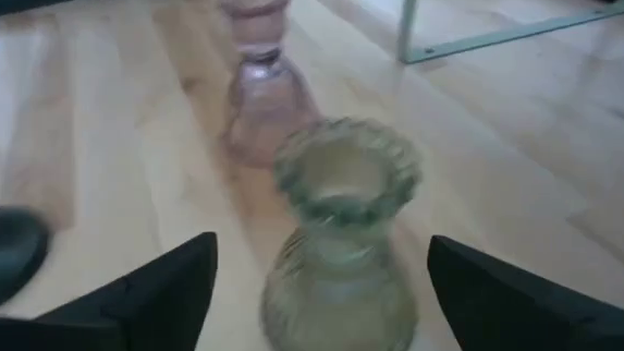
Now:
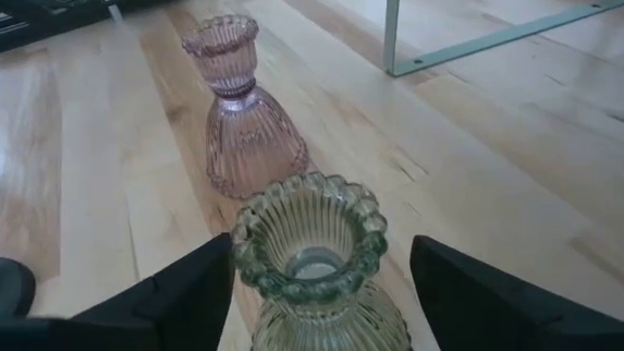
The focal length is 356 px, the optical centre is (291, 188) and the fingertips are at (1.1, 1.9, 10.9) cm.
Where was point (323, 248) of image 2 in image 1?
[355, 194]
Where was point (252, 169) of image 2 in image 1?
[269, 139]
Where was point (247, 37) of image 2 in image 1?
[281, 3]
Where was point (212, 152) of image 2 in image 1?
[231, 117]
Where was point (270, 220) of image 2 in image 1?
[307, 159]
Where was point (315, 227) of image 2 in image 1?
[347, 171]
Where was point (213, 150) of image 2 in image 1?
[233, 116]
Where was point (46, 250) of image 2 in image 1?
[61, 202]
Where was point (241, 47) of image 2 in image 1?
[274, 12]
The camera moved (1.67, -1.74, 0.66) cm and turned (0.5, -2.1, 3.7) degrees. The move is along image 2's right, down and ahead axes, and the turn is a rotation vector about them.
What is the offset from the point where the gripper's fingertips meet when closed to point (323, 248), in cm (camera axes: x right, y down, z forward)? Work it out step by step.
In image 1: (355, 194)
Lens distortion: small
Without the rotation = (355, 194) rotated by (-0.5, 2.1, -3.7) degrees = (369, 193)
Parallax in y = 193 - 248 = -55 px
Pixels from centre = 193 - 188 = 5 px
Depth = (focal length · move down - pixels from centre · move ahead) / parallax = (356 · (-1.74) - 5 · 0.66) / (-55) = (-619.44 - 3.3) / (-55) = -622.74 / (-55) = 11.3 cm
Right of the camera = (x - centre x) · depth / focal length = (323 - 291) · 11.3 / 356 = 1.0 cm
Down from the camera = (y - centre y) · depth / focal length = (248 - 188) · 11.3 / 356 = 1.9 cm
From the fingertips = (right, down, depth) - fingertips = (1.0, 1.9, 11.3) - (1.1, 1.9, 10.9) = (-0.1, 0.0, 0.4) cm
If I closed now, would that point be between the fingertips? yes
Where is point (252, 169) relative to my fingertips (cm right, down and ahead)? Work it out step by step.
In image 1: (269, 139)
Lens distortion: small
Without the rotation = (269, 139) rotated by (-0.5, 2.1, -3.7) degrees = (279, 143)
Parallax in x = 279 - 252 = 27 px
Pixels from centre = 279 - 291 = -12 px
Depth = (focal length · move right - pixels from centre · move ahead) / parallax = (356 · 1.67 - (-12) · 0.66) / 27 = (594.52 - (-7.92)) / 27 = 602.44 / 27 = 22.3 cm
Right of the camera = (x - centre x) · depth / focal length = (252 - 291) · 22.3 / 356 = -2.4 cm
Down from the camera = (y - centre y) · depth / focal length = (169 - 188) · 22.3 / 356 = -1.2 cm
From the fingertips = (right, down, depth) - fingertips = (-2.4, -1.2, 22.3) - (1.1, 1.9, 10.9) = (-3.5, -3.1, 11.4) cm
If I closed now, would that point be between the fingertips? no
